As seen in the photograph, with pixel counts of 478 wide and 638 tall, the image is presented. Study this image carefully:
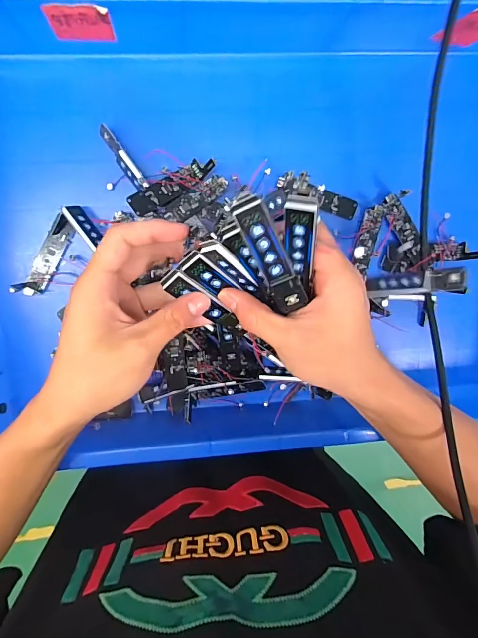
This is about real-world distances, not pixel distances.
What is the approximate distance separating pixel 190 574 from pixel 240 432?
14.4 centimetres

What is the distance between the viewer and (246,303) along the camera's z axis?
0.796 ft

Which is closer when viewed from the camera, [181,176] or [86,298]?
[86,298]

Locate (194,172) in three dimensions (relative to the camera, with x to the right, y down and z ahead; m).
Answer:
(-0.040, -0.132, 0.337)

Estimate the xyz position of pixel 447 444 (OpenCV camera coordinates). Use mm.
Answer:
(147, 89, 264)

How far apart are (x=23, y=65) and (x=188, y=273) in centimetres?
26.3

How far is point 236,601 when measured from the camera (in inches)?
9.28

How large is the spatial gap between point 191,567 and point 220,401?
0.509ft

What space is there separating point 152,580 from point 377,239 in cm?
34.3

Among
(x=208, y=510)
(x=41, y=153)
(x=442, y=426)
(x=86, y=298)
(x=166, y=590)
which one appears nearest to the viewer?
(x=86, y=298)

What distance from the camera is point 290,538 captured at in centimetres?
28.6

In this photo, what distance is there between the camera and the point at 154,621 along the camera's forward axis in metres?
0.225

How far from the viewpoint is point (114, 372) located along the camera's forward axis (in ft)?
0.749

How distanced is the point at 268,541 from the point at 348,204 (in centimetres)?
30.2

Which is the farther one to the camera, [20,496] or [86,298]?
[20,496]

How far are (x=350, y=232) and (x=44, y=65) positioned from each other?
0.319 metres

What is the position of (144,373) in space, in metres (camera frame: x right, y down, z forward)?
(-0.060, 0.035, 0.236)

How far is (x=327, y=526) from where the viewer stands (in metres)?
0.300

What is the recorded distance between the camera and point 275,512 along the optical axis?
0.312 m

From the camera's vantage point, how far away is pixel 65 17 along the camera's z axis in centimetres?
27.2

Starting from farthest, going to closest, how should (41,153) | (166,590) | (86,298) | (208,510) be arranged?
(41,153), (208,510), (166,590), (86,298)

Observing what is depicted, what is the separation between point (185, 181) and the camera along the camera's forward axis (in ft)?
1.096

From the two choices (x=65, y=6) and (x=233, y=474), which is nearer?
(x=65, y=6)
